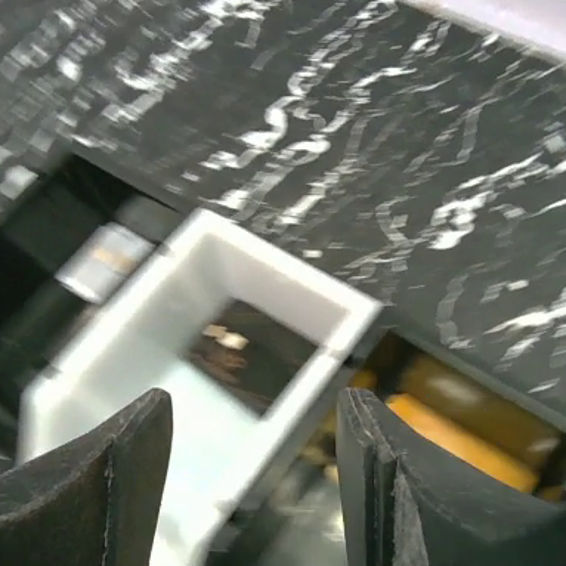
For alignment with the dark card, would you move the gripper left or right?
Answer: left
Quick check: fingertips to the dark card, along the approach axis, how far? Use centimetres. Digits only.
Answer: 14.5
